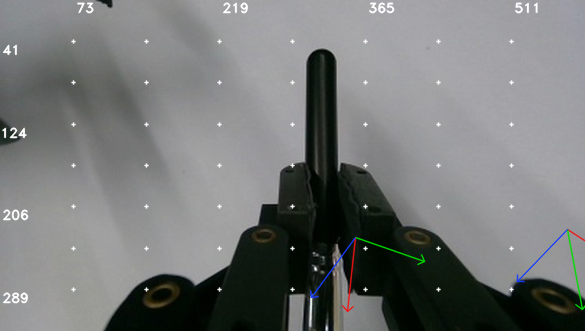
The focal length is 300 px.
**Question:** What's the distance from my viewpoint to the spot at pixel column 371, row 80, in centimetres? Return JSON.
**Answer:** {"result_cm": 19.2}

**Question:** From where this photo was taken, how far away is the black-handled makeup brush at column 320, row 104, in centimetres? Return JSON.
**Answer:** {"result_cm": 9.2}

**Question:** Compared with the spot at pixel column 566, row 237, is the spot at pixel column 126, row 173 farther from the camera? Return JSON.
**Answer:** {"result": true}

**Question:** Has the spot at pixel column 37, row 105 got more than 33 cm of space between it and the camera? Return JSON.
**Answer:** {"result": false}

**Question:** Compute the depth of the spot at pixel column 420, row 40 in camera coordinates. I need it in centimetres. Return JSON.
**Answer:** {"result_cm": 19.9}

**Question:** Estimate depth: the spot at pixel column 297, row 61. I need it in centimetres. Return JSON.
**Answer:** {"result_cm": 20.6}

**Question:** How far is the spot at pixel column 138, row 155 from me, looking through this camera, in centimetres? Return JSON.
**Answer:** {"result_cm": 19.5}

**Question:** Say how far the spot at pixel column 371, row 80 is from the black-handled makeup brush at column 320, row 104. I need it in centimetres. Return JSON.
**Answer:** {"result_cm": 11.4}

